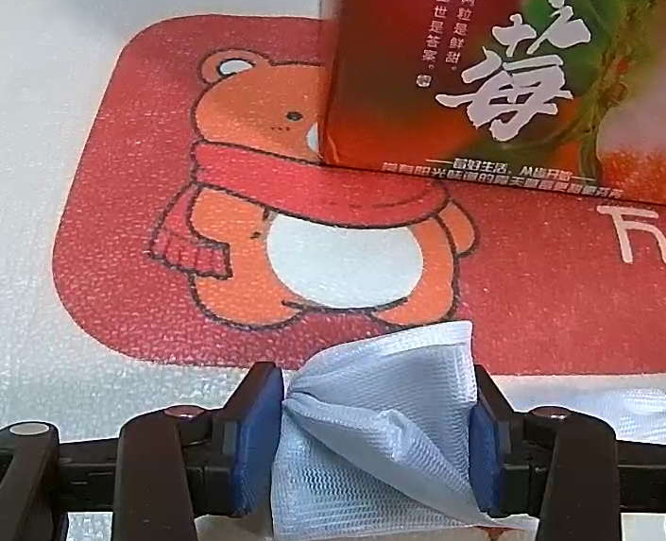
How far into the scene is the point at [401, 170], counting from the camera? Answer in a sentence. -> The depth is 22.8cm.
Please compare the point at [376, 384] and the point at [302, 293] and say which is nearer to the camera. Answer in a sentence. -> Pretty sure it's the point at [376, 384].
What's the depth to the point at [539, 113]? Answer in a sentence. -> Its depth is about 20.8cm.
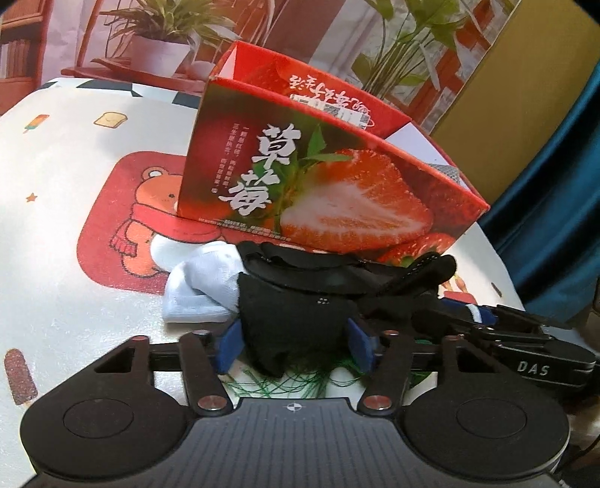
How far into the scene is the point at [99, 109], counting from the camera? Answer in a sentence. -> The depth is 28.0cm.
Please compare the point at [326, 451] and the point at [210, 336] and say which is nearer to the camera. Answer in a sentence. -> Pretty sure it's the point at [326, 451].
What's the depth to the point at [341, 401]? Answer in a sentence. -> Its depth is about 6.1cm.
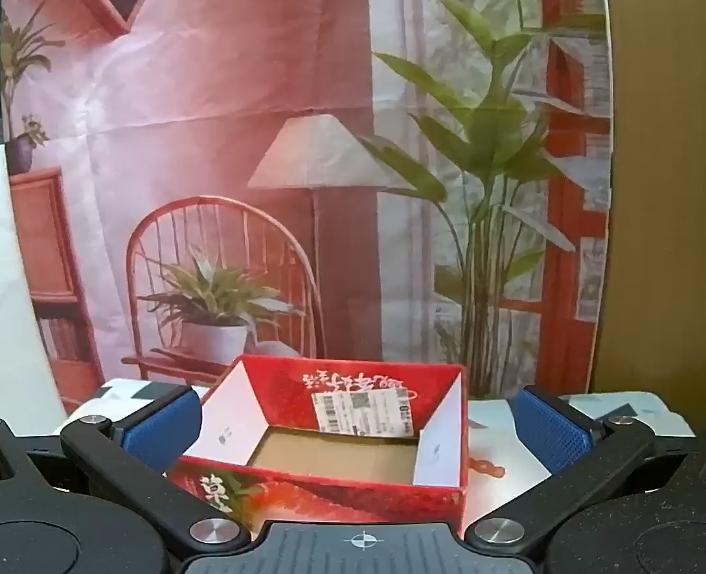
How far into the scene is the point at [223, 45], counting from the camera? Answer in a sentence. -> The depth is 75.9cm.
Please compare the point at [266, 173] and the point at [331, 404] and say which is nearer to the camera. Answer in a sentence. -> Pretty sure it's the point at [331, 404].
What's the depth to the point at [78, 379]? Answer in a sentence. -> Its depth is about 107.6cm.
